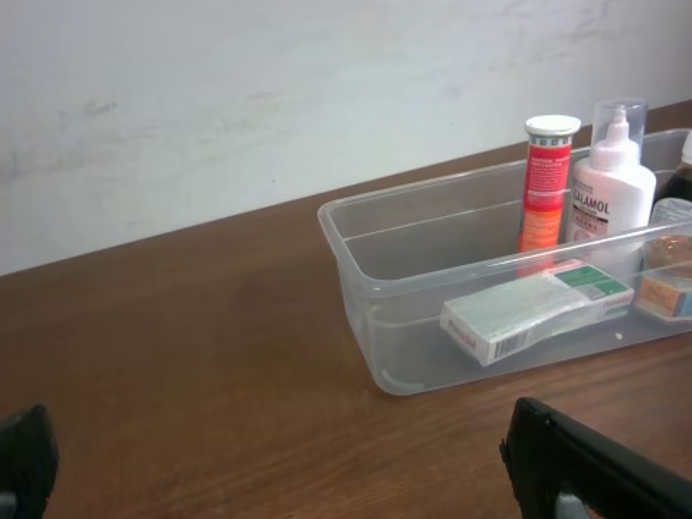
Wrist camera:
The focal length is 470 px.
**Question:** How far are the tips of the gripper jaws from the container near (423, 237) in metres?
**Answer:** 0.329 metres

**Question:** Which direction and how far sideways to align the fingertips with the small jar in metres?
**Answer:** right 0.250 metres

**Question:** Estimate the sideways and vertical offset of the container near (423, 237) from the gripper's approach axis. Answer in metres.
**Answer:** right 0.117 metres and down 0.085 metres

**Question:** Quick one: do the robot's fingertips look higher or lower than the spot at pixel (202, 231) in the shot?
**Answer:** lower

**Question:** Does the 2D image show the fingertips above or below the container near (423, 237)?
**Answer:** below

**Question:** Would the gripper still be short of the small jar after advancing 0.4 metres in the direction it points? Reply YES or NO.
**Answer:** NO

